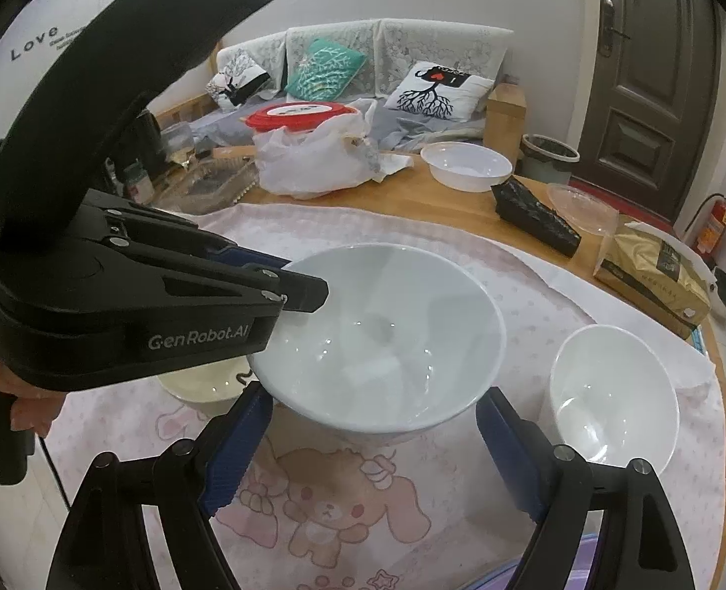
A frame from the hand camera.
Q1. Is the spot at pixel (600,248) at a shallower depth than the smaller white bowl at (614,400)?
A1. no

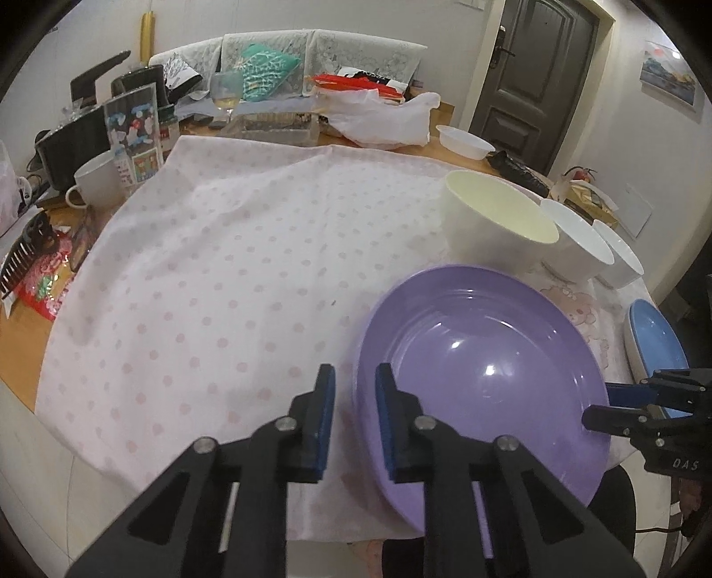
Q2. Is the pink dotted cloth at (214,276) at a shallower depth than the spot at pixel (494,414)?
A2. no

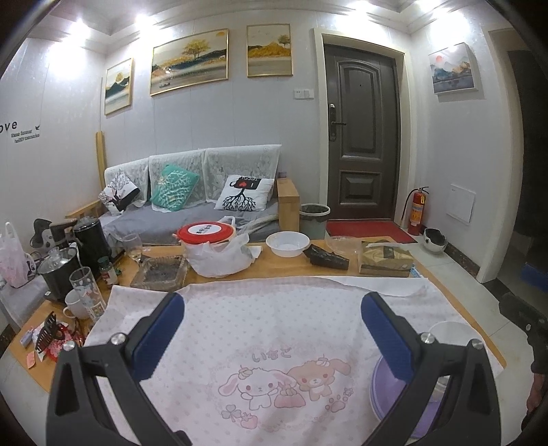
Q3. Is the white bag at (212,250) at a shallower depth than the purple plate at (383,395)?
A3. no

